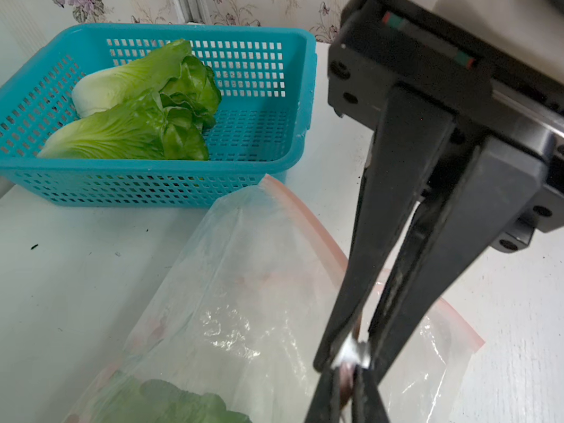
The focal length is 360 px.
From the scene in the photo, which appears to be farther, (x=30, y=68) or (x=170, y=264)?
(x=30, y=68)

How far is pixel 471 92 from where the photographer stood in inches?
3.71

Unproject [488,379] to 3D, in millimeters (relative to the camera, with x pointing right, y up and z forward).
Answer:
(192, -146, 311)

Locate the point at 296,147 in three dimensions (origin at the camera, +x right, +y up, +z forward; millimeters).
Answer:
(18, 62, 361)

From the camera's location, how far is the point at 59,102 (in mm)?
524

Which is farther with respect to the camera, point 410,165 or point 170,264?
point 170,264

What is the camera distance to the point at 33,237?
1.562ft

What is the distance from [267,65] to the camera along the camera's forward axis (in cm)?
53.3

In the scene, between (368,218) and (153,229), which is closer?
(368,218)

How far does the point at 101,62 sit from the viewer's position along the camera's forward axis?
1.875ft

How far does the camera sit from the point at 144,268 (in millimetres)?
431

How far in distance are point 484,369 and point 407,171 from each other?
1.002 feet

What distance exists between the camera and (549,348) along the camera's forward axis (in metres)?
0.316

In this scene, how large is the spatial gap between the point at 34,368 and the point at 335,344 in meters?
0.375

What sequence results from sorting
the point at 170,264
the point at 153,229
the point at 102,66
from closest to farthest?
the point at 170,264, the point at 153,229, the point at 102,66

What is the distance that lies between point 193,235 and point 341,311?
0.358 metres

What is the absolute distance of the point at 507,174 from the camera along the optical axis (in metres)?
0.090

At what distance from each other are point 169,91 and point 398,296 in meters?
0.424

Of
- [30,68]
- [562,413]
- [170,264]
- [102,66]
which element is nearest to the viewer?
[562,413]

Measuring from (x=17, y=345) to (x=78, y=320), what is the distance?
2.03 inches

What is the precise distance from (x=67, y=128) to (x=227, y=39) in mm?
224

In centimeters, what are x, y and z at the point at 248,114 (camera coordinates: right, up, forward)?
(-4.7, 14.0, 55.9)

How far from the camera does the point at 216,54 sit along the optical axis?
1.754 feet
